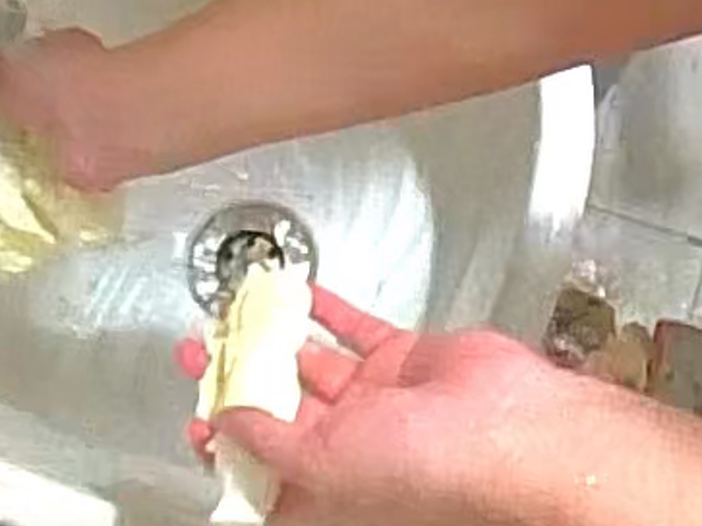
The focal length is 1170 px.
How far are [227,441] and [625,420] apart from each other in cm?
14.6

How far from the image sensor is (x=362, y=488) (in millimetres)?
389

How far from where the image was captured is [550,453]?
36.0 centimetres

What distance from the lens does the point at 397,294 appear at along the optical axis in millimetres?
869

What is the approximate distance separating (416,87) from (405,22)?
0.096ft

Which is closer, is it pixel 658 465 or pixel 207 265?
pixel 658 465

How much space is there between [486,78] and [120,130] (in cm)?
15.8

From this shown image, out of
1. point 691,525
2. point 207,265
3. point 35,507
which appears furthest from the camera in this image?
point 207,265

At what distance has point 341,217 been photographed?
89.0cm

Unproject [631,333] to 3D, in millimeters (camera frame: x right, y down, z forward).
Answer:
(262, 64, 1137)

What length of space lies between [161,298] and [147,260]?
0.099 feet

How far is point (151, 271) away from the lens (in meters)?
0.853

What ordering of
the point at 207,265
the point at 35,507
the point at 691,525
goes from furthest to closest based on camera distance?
the point at 207,265, the point at 35,507, the point at 691,525

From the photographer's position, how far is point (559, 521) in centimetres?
35.7

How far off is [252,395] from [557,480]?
0.137 metres

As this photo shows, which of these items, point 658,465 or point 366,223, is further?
point 366,223

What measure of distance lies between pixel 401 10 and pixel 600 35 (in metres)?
0.064

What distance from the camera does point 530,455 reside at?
1.185ft

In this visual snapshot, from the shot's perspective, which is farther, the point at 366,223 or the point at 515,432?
the point at 366,223

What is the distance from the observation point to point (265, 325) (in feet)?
1.518

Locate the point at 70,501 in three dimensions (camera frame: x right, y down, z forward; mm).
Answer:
(-143, 120, 598)

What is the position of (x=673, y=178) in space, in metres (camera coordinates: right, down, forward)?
(0.309, -0.083, 1.150)

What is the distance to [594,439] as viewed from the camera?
0.360 metres
